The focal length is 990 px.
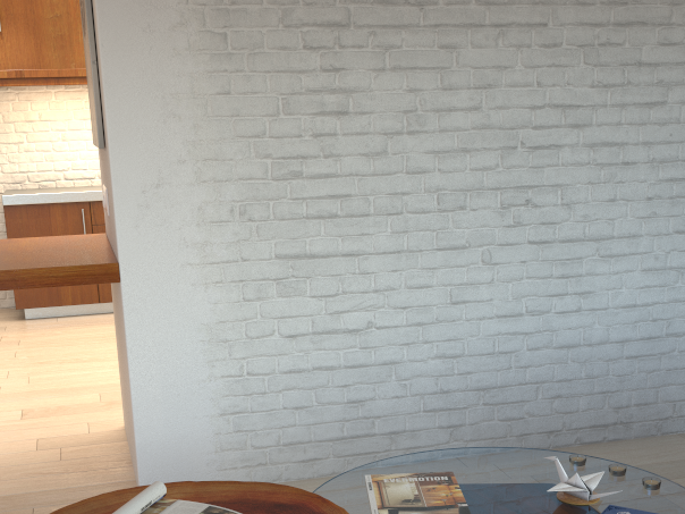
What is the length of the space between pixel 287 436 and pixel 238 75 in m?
1.36

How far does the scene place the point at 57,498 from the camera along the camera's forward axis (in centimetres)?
376

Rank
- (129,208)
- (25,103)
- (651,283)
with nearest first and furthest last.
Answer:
(129,208), (651,283), (25,103)

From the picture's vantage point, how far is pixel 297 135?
12.2ft

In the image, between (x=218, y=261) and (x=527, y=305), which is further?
(x=527, y=305)

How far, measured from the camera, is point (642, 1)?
13.2 feet

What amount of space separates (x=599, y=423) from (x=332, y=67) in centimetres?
187

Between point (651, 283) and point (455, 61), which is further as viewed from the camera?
point (651, 283)

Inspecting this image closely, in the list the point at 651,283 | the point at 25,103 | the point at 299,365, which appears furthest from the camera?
the point at 25,103

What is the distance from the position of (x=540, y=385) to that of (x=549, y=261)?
52 cm

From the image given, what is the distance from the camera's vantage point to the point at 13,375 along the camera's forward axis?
5.71 meters

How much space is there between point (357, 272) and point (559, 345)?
942mm

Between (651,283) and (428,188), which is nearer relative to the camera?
(428,188)

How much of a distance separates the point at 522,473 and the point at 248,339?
1.36 m

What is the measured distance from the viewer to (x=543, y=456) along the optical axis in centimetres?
290

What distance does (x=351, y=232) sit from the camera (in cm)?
381

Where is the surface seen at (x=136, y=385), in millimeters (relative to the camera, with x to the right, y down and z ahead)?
(-770, 478, 3665)

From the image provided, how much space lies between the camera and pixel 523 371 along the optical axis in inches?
161

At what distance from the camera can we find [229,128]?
144 inches

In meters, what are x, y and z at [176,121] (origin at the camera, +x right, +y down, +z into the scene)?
(-0.59, -0.47, 3.59)

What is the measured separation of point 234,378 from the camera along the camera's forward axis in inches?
148

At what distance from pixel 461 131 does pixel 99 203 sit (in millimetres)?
4097

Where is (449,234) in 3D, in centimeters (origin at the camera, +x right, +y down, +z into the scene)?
(42, -8, 392)
